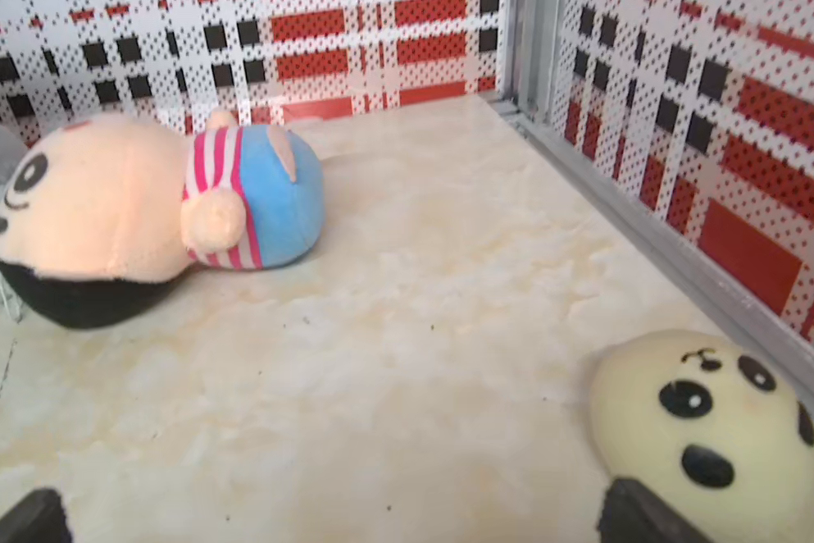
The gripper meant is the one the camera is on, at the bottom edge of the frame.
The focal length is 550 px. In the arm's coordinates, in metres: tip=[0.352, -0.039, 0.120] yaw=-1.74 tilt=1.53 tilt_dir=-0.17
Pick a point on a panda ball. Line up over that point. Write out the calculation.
Panda ball: pixel (702, 431)
Spot straight below the gripper: below the picture
Error right in the picture: about 0.117 m
Error up in the picture: about 0.071 m
Picture right, in the arm's axes = (cos(yaw), sin(yaw)) = (cos(-1.74), sin(-1.74)) = (-0.168, -0.986)
Picture up, in the arm's axes = (-sin(yaw), cos(yaw)) = (0.986, -0.168)
Move = error right * picture right + error up * picture up = 0.117 * (-0.168, -0.986) + 0.071 * (0.986, -0.168) = (0.050, -0.127) m
New position = tip + move = (0.352, -0.039) + (0.050, -0.127) = (0.402, -0.166) m
Distance to move = sqrt(0.050^2 + (-0.127)^2) = 0.136 m
Lined up already (within 0.02 m)? 0.136 >= 0.02, so no
